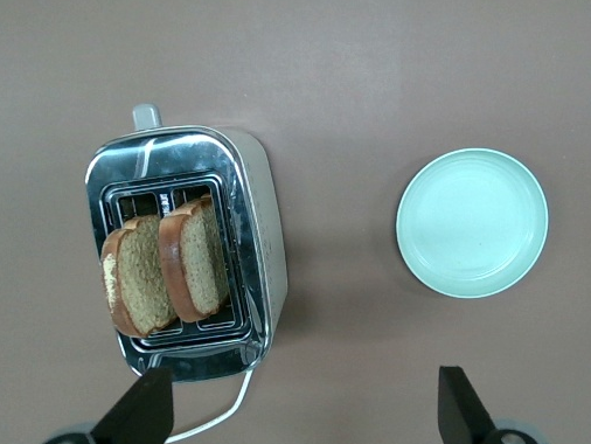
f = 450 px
To aim the arm at the toaster, jog it 151 millimetres left and 74 millimetres up.
To line the gripper up with the slice at 193,264, it needs to move 117 millimetres left.
Looking down the gripper's axis, the fingertips are behind the slice at 193,264 by 240 millimetres.
The remaining forward travel before the fingers are even with the toaster is 256 millimetres.
